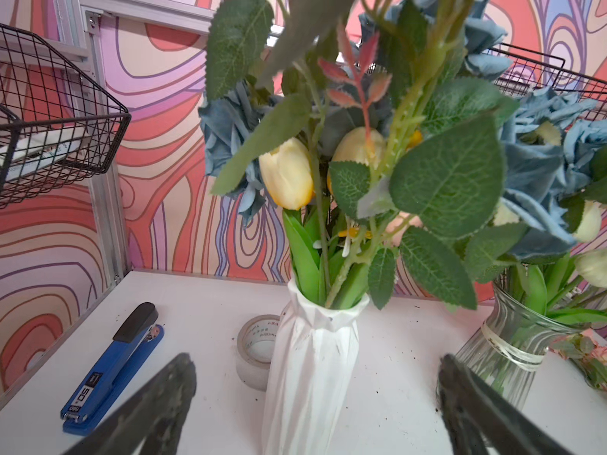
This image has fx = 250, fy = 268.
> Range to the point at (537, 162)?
about 10.7 cm
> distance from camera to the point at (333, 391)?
about 21.9 cm
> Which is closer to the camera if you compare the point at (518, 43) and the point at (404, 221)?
the point at (404, 221)
